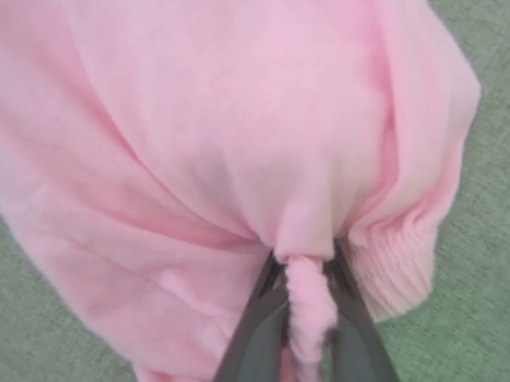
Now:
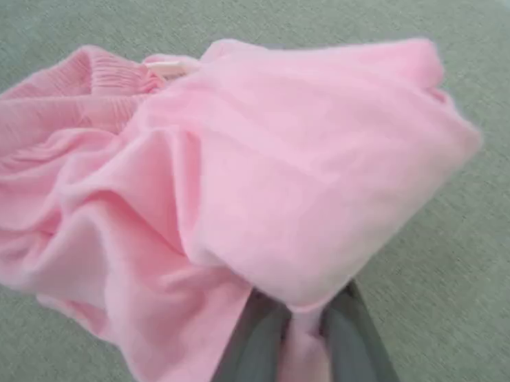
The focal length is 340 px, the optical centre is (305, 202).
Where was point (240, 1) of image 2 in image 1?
out of view
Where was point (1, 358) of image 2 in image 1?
out of view
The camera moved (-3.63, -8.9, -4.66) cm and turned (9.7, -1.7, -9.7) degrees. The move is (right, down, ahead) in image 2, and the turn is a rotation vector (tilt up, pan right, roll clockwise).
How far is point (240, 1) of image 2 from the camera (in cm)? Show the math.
Same point in image 1: out of view, so can't triangulate
Estimated depth ≈ 23.7 cm
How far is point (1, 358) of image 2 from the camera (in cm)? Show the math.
Same point in image 1: out of view, so can't triangulate
Estimated depth ≈ 16.9 cm
